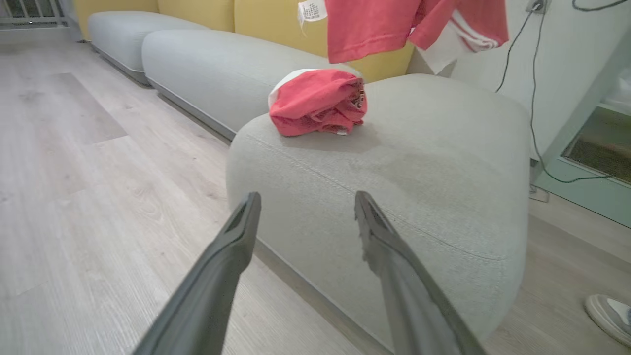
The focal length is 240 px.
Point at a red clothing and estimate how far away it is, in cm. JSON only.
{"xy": [318, 100], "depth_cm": 38.8}
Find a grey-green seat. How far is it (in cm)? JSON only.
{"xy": [434, 163], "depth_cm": 40.7}
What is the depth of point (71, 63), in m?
1.80
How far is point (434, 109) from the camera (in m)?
0.64
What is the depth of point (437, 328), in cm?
5.4
